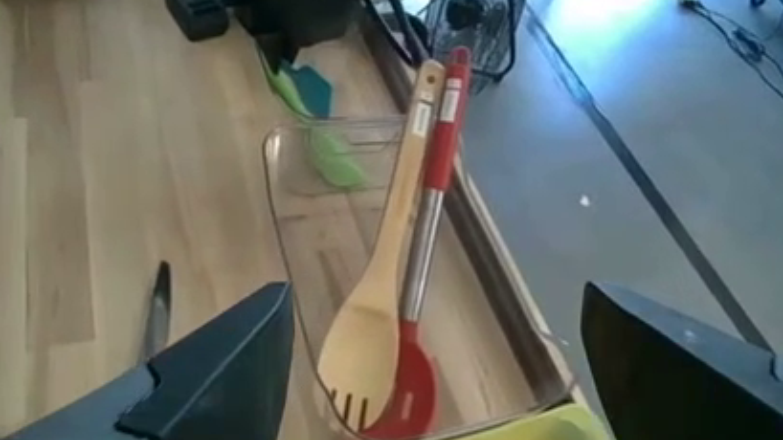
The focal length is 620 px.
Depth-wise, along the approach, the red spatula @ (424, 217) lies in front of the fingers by 35.9 cm.
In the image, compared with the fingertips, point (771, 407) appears lower.
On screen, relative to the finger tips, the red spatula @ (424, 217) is higher.
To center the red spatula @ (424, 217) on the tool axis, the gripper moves 1.8 cm right and 13.1 cm down.
